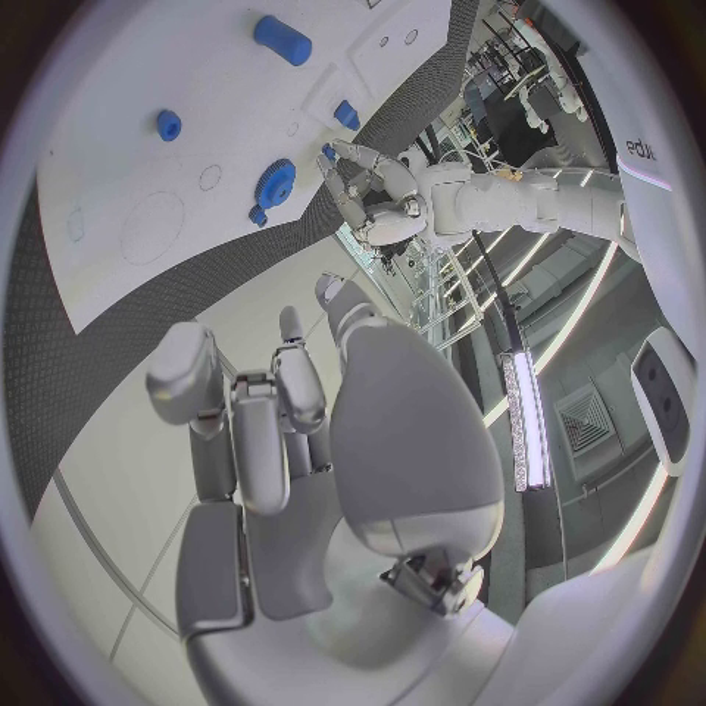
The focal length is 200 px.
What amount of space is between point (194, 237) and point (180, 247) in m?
0.019

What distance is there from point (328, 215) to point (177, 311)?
1.507 ft

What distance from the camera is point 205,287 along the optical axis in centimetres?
25.9

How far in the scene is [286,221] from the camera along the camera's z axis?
344 millimetres

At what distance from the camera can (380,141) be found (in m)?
0.350

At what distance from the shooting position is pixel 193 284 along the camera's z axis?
0.744ft

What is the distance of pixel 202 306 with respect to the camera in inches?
11.44

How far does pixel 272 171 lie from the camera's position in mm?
189

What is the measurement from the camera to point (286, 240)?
42.5 cm

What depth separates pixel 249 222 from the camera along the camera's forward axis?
0.244 m

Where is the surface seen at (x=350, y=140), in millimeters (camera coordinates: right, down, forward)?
(7, -290, 264)

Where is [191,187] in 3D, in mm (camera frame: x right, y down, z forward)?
(-136, -116, 119)

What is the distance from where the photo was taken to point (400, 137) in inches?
15.77

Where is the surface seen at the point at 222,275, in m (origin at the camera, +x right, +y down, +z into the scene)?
(-0.209, -0.104, 0.287)
